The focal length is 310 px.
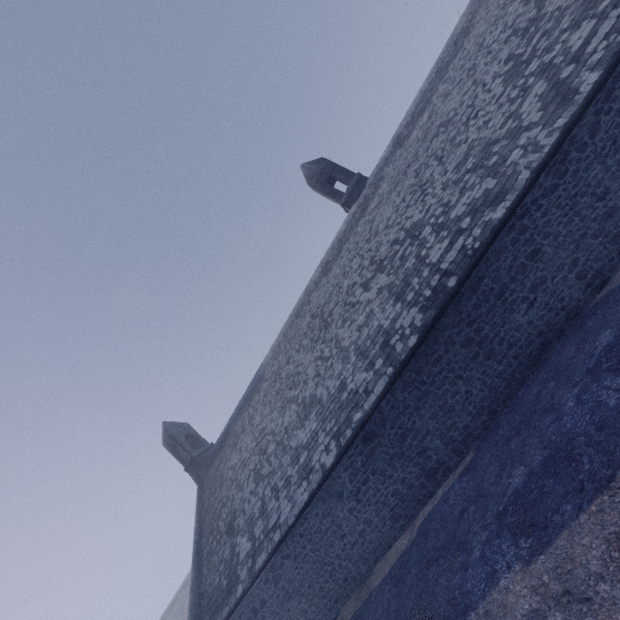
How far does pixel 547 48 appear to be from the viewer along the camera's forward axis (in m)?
9.16

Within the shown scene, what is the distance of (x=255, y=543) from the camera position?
39.5 feet

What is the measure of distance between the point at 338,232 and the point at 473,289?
919 cm

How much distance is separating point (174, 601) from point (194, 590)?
135ft

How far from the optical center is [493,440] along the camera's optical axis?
7957 millimetres

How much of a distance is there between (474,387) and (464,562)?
4188 mm

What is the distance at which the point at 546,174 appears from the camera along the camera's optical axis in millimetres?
7996

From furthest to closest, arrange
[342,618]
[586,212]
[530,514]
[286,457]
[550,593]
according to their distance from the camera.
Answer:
[286,457] > [342,618] > [586,212] > [530,514] > [550,593]

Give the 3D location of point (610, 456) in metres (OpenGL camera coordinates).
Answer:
(4.28, -2.09, -4.41)

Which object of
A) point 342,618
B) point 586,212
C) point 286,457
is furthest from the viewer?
point 286,457

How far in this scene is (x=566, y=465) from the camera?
16.7 ft

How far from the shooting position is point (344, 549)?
33.7 ft

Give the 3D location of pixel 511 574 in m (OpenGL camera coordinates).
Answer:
(3.06, -4.04, -4.73)

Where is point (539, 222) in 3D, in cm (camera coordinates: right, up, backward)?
(597, 228, -808)

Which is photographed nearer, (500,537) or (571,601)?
(571,601)

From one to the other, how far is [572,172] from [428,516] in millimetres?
9821

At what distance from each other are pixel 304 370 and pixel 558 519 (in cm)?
1014

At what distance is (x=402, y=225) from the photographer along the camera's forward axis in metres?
12.1

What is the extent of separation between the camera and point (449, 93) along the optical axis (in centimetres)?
1298

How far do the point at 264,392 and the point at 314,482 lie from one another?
6850 mm

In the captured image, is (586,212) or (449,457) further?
(449,457)

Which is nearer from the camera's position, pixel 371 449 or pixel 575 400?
pixel 575 400

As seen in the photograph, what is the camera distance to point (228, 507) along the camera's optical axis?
1509 centimetres
